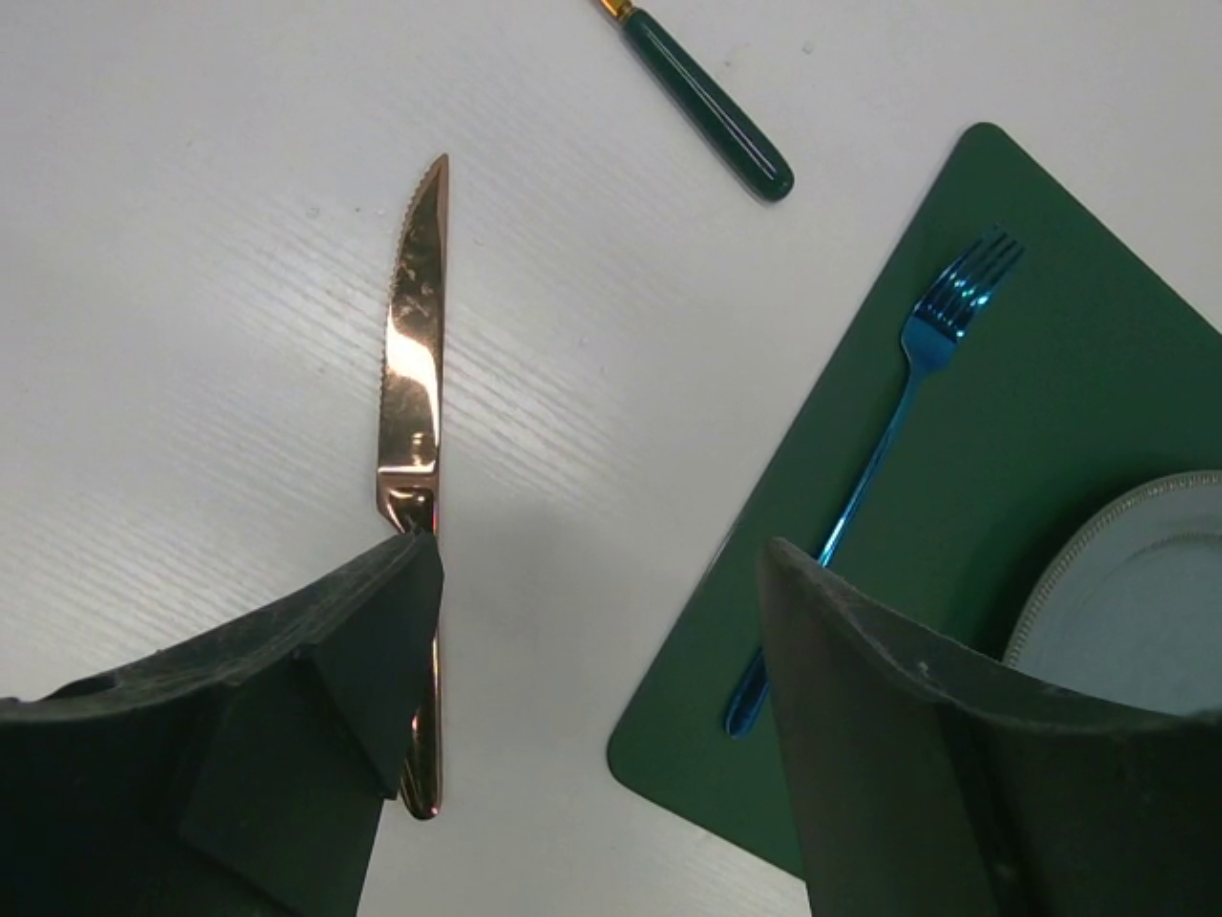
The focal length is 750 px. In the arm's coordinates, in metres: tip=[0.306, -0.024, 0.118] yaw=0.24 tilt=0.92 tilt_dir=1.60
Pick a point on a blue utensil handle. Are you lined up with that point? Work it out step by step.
Blue utensil handle: pixel (749, 698)
Going straight down, the gripper lands at: (522, 513)
Error right in the image: about 0.085 m
Error up in the image: about -0.069 m
Image right, in the arm's axes = (cos(yaw), sin(yaw)) = (cos(0.24), sin(0.24)) = (0.971, 0.238)
Image up, in the arm's axes = (-sin(yaw), cos(yaw)) = (-0.238, 0.971)
Move = error right * image right + error up * image up = 0.085 * (0.971, 0.238) + (-0.069) * (-0.238, 0.971) = (0.099, -0.047) m
New position = tip + move = (0.306, -0.024) + (0.099, -0.047) = (0.405, -0.071) m
Length of the move = sqrt(0.099^2 + (-0.047)^2) = 0.110 m
Lined up (within 0.02 m)? 0.110 >= 0.02, so no
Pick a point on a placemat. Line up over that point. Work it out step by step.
Placemat: pixel (1079, 390)
Going straight down, the gripper lands at: (522, 513)
Error right in the image: about 0.237 m
Error up in the image: about 0.050 m
Image right, in the arm's axes = (cos(yaw), sin(yaw)) = (cos(0.24), sin(0.24)) = (0.971, 0.238)
Image up, in the arm's axes = (-sin(yaw), cos(yaw)) = (-0.238, 0.971)
Move = error right * image right + error up * image up = 0.237 * (0.971, 0.238) + 0.050 * (-0.238, 0.971) = (0.218, 0.105) m
New position = tip + move = (0.306, -0.024) + (0.218, 0.105) = (0.524, 0.081) m
Length of the move = sqrt(0.218^2 + 0.105^2) = 0.242 m
Lined up before moving (within 0.02 m)? 0.242 >= 0.02, so no
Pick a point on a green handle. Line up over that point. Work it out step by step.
Green handle: pixel (736, 138)
Going straight down, the gripper lands at: (522, 513)
Error right in the image: about 0.074 m
Error up in the image: about 0.133 m
Image right, in the arm's axes = (cos(yaw), sin(yaw)) = (cos(0.24), sin(0.24)) = (0.971, 0.238)
Image up, in the arm's axes = (-sin(yaw), cos(yaw)) = (-0.238, 0.971)
Move = error right * image right + error up * image up = 0.074 * (0.971, 0.238) + 0.133 * (-0.238, 0.971) = (0.040, 0.147) m
New position = tip + move = (0.306, -0.024) + (0.040, 0.147) = (0.346, 0.123) m
Length of the move = sqrt(0.040^2 + 0.147^2) = 0.152 m
Lined up before moving (within 0.02 m)? 0.152 >= 0.02, so no
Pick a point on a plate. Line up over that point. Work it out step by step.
Plate: pixel (1121, 619)
Going straight down, the gripper lands at: (522, 513)
Error right in the image: about 0.253 m
Error up in the image: about -0.047 m
Image right, in the arm's axes = (cos(yaw), sin(yaw)) = (cos(0.24), sin(0.24)) = (0.971, 0.238)
Image up, in the arm's axes = (-sin(yaw), cos(yaw)) = (-0.238, 0.971)
Move = error right * image right + error up * image up = 0.253 * (0.971, 0.238) + (-0.047) * (-0.238, 0.971) = (0.257, 0.015) m
New position = tip + move = (0.306, -0.024) + (0.257, 0.015) = (0.563, -0.009) m
Length of the move = sqrt(0.257^2 + 0.015^2) = 0.257 m
Lined up before moving (within 0.02 m)? 0.257 >= 0.02, so no
